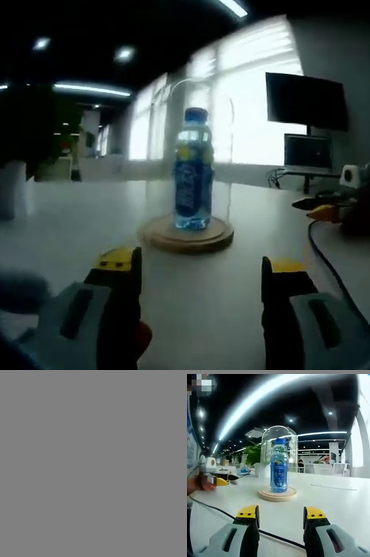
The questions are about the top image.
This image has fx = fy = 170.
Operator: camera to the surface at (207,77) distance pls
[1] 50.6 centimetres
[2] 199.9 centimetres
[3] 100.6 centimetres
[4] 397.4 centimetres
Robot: [2]
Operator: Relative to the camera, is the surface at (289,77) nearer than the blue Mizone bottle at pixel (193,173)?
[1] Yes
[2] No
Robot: [2]
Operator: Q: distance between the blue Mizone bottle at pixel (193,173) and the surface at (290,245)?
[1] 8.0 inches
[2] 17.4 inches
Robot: [1]
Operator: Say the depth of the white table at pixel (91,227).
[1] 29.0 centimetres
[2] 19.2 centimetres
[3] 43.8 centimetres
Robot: [1]
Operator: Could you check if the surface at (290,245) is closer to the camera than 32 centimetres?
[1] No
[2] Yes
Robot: [2]
